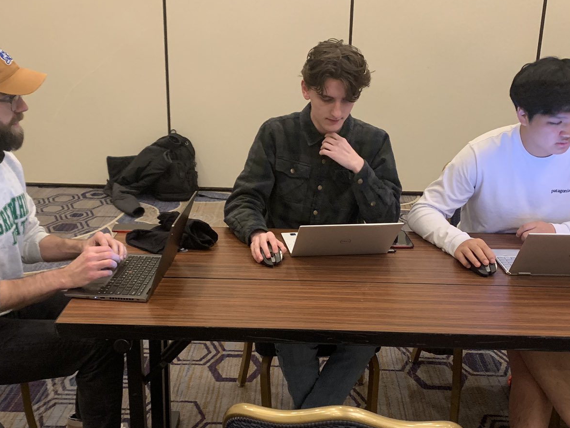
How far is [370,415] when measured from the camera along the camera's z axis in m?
0.95

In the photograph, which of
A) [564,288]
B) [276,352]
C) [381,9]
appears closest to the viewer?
[564,288]

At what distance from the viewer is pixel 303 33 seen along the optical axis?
4583mm

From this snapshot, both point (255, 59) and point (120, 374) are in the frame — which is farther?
point (255, 59)

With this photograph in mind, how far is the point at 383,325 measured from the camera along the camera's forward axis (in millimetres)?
1450

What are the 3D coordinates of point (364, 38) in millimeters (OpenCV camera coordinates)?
(534, -1174, 4596)

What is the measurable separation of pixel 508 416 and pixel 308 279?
1.06m

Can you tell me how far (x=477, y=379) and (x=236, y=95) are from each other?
2.83m

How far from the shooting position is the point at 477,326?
146 cm

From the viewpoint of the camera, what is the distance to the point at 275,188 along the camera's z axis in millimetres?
2186

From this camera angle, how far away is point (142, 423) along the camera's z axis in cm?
157

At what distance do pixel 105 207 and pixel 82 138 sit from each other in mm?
660

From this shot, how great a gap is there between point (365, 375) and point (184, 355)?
744 mm

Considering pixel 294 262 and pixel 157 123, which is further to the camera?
pixel 157 123

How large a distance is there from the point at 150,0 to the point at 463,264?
3.43 m

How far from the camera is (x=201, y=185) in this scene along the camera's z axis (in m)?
4.94

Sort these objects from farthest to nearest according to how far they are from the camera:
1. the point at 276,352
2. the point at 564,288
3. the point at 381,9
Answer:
1. the point at 381,9
2. the point at 276,352
3. the point at 564,288

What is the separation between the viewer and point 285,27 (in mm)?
4575

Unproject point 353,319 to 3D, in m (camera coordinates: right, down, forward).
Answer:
(0.15, 0.24, 1.48)

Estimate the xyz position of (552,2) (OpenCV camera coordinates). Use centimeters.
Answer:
(174, -137, 448)

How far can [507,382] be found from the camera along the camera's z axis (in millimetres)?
2539

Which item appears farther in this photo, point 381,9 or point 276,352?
point 381,9

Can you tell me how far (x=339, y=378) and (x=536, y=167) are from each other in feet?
2.90
